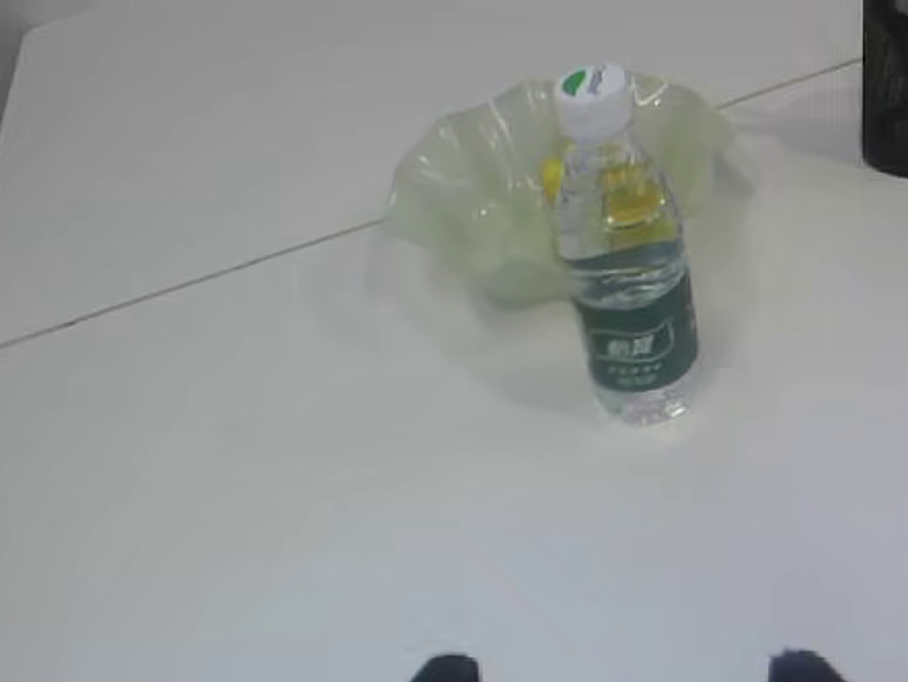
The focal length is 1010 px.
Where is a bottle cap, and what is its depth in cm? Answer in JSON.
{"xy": [594, 101], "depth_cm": 41.4}
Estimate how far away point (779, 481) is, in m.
0.49
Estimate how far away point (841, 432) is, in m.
0.51
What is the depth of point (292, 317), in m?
0.66
